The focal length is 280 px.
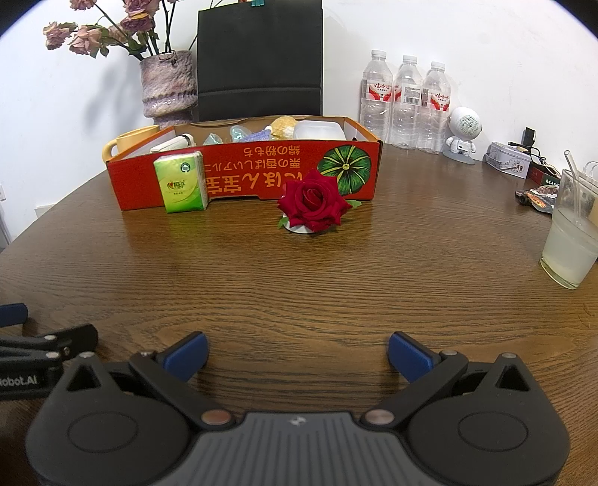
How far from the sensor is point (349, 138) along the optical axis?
1.364 feet

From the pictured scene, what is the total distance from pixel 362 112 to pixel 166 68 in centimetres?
44.2

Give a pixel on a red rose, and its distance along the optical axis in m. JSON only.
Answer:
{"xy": [311, 202], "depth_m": 0.231}

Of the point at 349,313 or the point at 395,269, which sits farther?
the point at 395,269

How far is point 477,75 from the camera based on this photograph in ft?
1.455

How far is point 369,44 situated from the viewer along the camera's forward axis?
0.453 meters

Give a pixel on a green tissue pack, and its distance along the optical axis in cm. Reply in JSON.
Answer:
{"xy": [182, 184], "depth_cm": 26.7}

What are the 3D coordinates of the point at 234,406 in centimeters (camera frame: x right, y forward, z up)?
(-3.3, 12.5, -6.9)

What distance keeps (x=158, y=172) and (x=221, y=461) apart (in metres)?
0.290

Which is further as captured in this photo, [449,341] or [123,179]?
[123,179]

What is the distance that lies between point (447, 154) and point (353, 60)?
1.007 feet

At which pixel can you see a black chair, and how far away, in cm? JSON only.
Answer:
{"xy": [259, 59], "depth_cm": 41.4}

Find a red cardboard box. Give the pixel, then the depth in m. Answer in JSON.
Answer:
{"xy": [239, 179], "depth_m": 0.289}

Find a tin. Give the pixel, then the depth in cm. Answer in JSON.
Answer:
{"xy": [510, 158], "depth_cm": 49.1}

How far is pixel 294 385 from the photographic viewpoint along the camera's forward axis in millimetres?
136

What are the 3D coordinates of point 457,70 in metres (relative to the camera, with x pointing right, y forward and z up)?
(0.370, 0.450, 0.467)

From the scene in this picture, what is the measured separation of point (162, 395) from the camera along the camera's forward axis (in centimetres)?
6.2

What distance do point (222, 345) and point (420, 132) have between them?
0.623m

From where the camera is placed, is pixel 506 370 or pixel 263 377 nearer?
pixel 506 370

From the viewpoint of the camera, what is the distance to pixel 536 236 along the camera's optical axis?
0.271m

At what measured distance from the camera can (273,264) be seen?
216mm

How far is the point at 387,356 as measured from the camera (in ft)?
0.490

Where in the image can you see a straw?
(577, 190)
